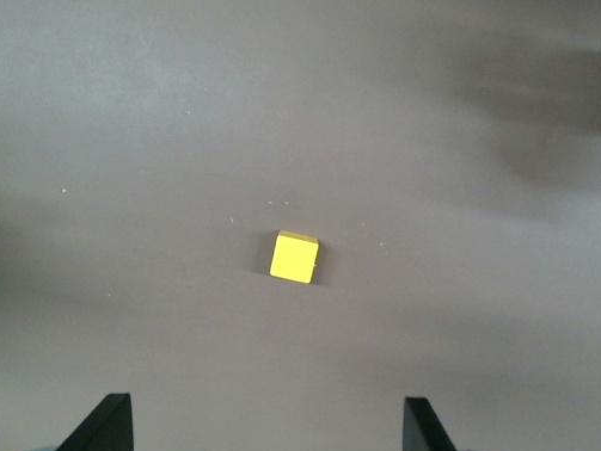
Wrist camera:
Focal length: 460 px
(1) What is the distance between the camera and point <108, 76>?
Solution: Around 57.5 centimeters.
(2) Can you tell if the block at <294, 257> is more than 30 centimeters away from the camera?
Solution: Yes.
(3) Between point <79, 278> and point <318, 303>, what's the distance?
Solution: Around 31.8 centimeters.
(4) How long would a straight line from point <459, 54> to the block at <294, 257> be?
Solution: Around 31.5 centimeters.
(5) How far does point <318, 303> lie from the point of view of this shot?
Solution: Around 60.4 centimeters.
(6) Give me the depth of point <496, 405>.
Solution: Around 61.3 centimeters.
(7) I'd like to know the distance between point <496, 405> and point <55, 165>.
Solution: Around 66.1 centimeters.
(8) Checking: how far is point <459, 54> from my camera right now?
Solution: Around 55.9 centimeters.
